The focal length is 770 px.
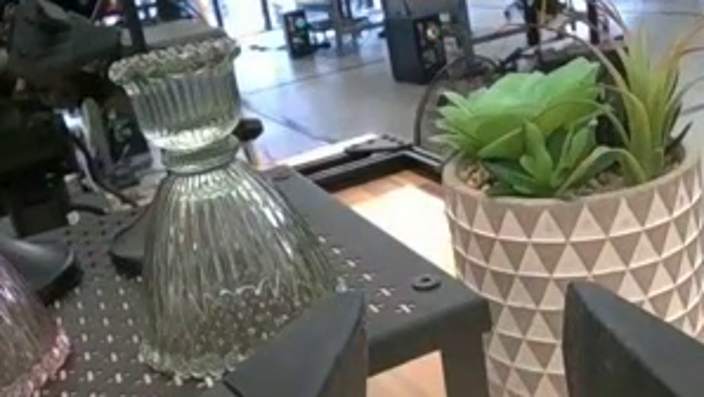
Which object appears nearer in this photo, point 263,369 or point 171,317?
point 263,369

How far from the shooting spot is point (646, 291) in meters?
0.348

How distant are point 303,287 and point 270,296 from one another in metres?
0.012

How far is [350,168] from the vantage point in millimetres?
830

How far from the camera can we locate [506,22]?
5.172m

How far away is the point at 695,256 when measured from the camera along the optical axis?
364 mm

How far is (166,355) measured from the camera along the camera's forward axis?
9.30 inches

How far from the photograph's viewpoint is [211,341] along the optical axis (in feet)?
0.762

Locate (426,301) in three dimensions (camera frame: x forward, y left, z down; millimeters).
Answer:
(249, -25, 33)

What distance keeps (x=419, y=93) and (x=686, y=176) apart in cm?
465.9

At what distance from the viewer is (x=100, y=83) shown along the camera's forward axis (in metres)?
0.582

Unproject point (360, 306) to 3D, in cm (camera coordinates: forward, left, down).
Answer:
(9.8, -0.1, 1.4)

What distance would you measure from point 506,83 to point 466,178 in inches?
2.84

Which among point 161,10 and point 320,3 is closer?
point 161,10

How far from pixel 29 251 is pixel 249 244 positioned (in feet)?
0.483

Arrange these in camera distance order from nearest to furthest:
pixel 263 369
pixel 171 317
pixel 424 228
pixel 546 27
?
1. pixel 263 369
2. pixel 171 317
3. pixel 424 228
4. pixel 546 27

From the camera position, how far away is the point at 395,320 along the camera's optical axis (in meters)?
0.241
